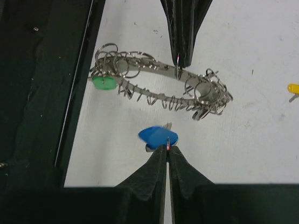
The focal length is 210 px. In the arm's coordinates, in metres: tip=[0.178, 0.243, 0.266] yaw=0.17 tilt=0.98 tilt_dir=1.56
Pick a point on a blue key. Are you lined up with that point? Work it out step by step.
Blue key: pixel (156, 135)
Going straight down, the gripper lands at: (131, 145)
Gap right in the picture ~ -0.005 m, ignoring height (the point only appears right of the landing spot because of the viewpoint)
Gap up in the picture ~ 0.011 m
Picture right, in the arm's axes = (cos(yaw), sin(yaw)) = (cos(0.17), sin(0.17)) = (0.986, 0.169)
Picture up, in the arm's axes = (-sin(yaw), cos(yaw)) = (-0.169, 0.986)
Move = gap right * picture right + gap up * picture up = -0.005 * (0.986, 0.169) + 0.011 * (-0.169, 0.986) = (-0.007, 0.010) m
New position = tip + move = (0.178, 0.243) + (-0.007, 0.010) = (0.171, 0.253) m
Length of the move = sqrt((-0.007)**2 + 0.010**2) = 0.012 m
Lined up (within 0.02 m)? 0.012 < 0.02, so yes
